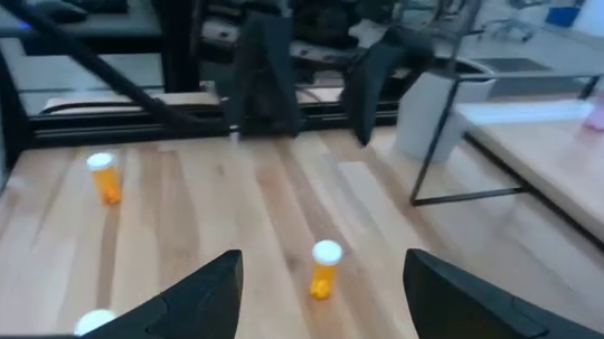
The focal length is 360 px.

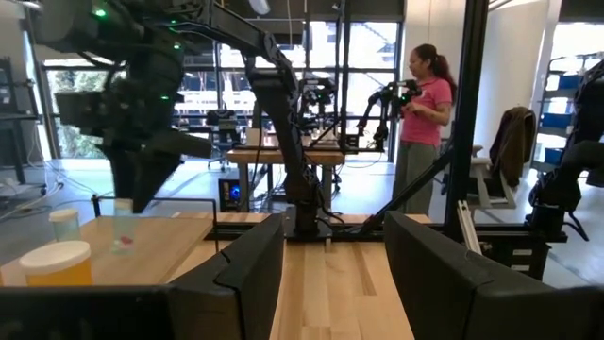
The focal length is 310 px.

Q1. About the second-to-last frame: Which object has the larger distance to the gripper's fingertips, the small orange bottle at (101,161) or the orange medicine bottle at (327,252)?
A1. the small orange bottle

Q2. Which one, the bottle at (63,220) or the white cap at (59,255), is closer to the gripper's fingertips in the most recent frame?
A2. the white cap

